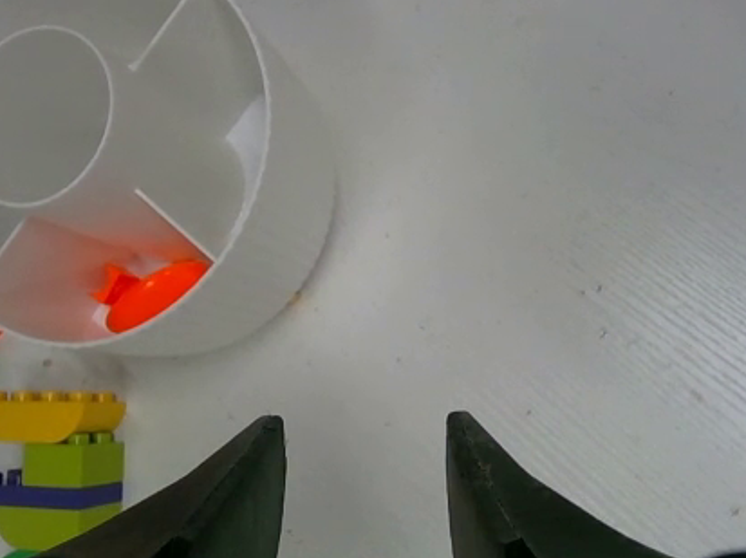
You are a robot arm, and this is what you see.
[INFO] the small green brick at <83, 463> forward offset from fingertips along the approach axis: 81 millimeters
[INFO] forward TCP travel left to the round white divided dish at <116, 120>: 116 millimeters
[INFO] lateral correction for the small green brick at <83, 463>: left
[INFO] the round white divided dish at <116, 120> left/right from fingers: left by 81 millimeters
